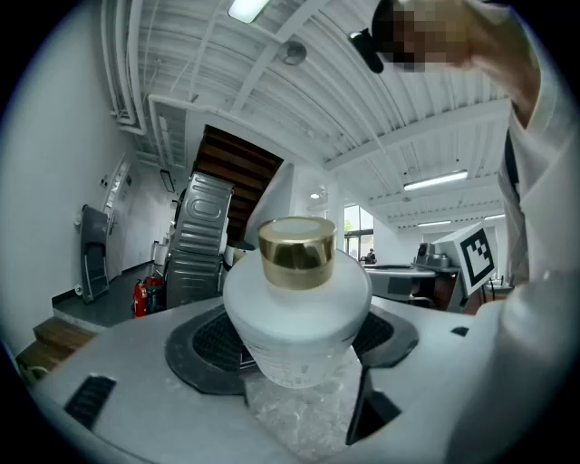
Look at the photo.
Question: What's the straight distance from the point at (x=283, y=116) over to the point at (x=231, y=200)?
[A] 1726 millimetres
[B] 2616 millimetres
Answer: A

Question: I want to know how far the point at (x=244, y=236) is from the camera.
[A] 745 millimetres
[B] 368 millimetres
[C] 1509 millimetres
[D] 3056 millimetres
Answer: D

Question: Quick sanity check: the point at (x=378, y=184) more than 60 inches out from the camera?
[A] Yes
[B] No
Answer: A

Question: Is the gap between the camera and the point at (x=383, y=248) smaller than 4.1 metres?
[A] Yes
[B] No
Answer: B

